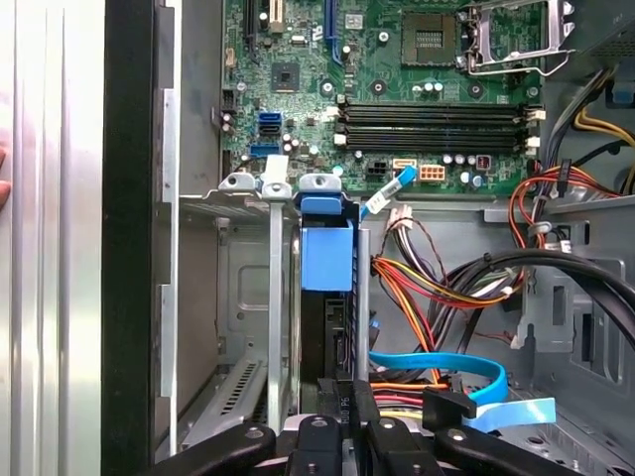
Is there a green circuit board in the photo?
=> Yes, there is.
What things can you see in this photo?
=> An open computer case with a green circuit board, black memory slots, a blue plastic latch, a flat blue cable, bundles of coloured wires and a black gripper.
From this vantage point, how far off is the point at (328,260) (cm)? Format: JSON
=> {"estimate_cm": 16.1}
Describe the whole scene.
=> The photo looks down into an open metal computer case. A green circuit board fills the top, with a blue plastic latch below it in the middle and bundles of coloured wires and a flat blue cable to the right. Black gripper fingers reach in from the bottom edge.
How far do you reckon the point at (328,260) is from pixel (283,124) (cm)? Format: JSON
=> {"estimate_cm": 17.1}
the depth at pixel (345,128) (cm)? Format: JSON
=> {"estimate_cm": 29.2}
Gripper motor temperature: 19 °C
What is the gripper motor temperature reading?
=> 19 °C
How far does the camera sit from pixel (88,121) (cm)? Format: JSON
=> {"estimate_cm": 32.2}
